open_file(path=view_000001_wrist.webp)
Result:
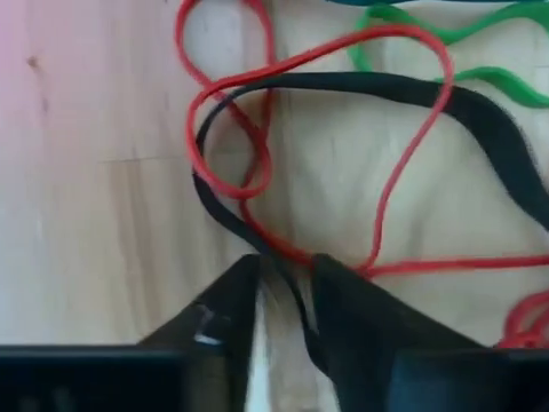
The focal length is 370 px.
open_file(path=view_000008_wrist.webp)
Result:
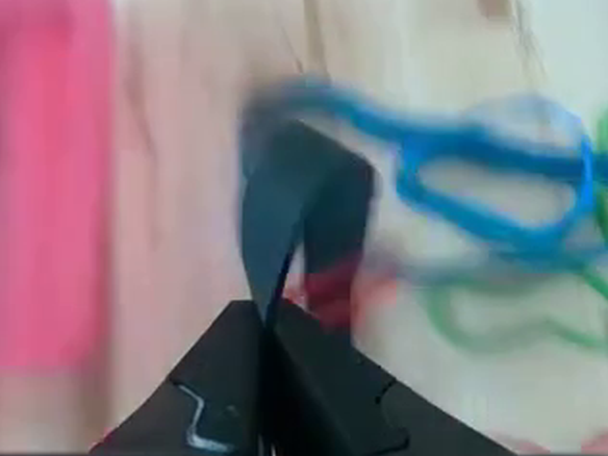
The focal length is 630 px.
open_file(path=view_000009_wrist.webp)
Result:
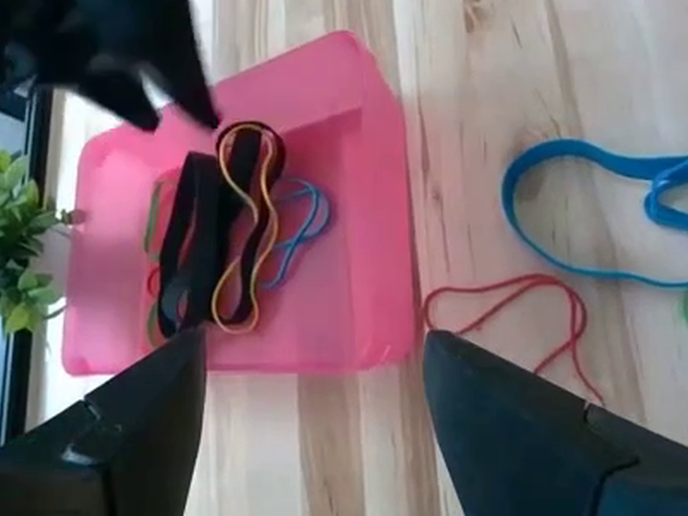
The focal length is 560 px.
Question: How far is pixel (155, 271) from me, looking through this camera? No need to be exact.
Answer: 44cm

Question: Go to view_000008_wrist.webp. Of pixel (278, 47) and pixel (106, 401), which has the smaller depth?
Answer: pixel (106, 401)

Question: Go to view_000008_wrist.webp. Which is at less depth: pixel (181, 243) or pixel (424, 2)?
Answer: pixel (181, 243)

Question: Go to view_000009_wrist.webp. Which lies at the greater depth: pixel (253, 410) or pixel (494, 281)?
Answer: pixel (253, 410)

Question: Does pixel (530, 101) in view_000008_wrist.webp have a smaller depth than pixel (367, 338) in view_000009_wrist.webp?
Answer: yep

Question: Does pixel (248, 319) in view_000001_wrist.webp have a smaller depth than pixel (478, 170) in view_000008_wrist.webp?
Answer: yep

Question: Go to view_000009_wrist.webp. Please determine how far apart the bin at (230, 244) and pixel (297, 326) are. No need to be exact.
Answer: 8cm

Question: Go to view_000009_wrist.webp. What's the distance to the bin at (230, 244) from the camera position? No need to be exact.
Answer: 40cm

